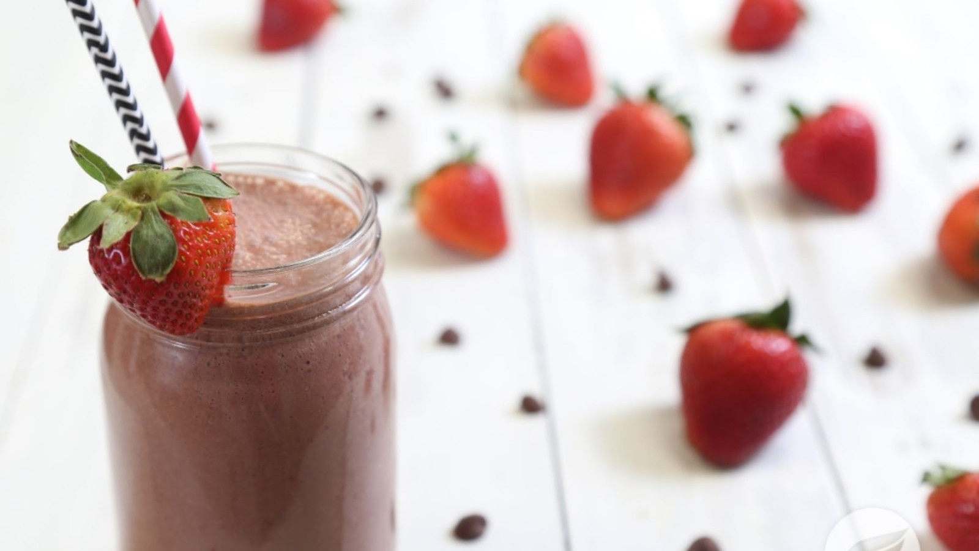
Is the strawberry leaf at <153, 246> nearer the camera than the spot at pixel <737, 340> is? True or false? True.
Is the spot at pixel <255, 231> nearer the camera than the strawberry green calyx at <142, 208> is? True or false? False.
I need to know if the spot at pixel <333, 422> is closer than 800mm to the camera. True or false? True.
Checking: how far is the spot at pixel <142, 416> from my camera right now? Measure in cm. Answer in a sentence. The spot at pixel <142, 416> has a depth from the camera of 50.2cm.
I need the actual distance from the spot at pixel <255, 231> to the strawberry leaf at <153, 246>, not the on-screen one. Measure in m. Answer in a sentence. The strawberry leaf at <153, 246> lies at a distance from the spot at pixel <255, 231> of about 0.081m.
